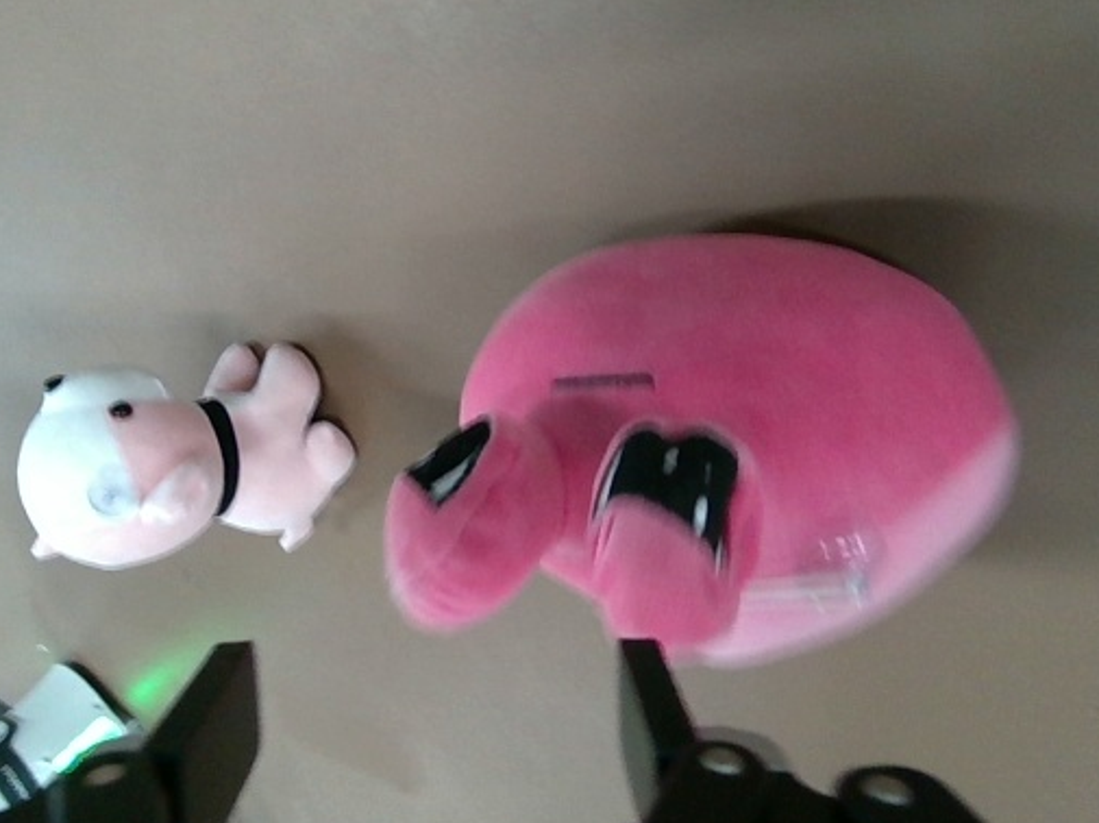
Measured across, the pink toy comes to 0.175m.
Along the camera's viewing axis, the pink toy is 0.227m out.
